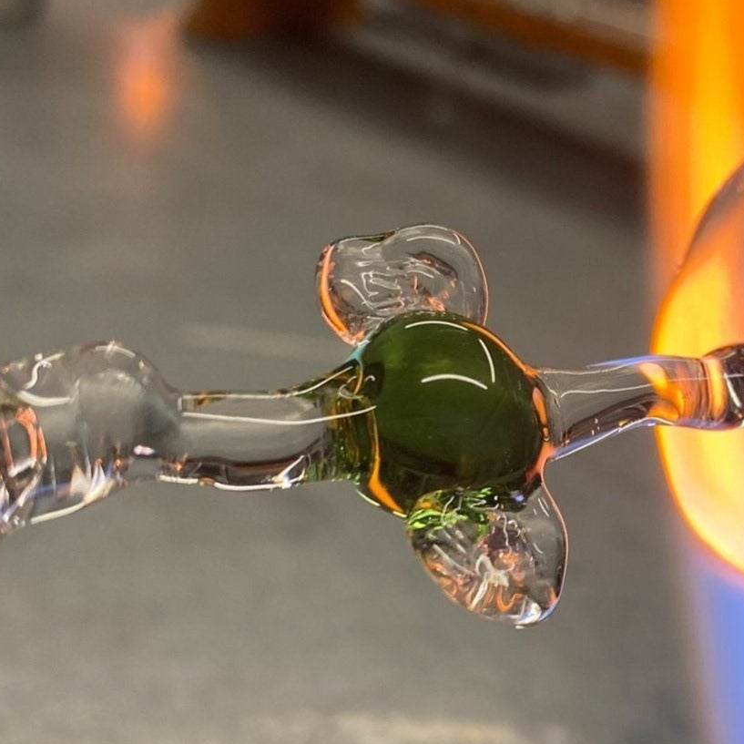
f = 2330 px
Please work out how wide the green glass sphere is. Around 2.1cm across.
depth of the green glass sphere 22.0cm from the camera.
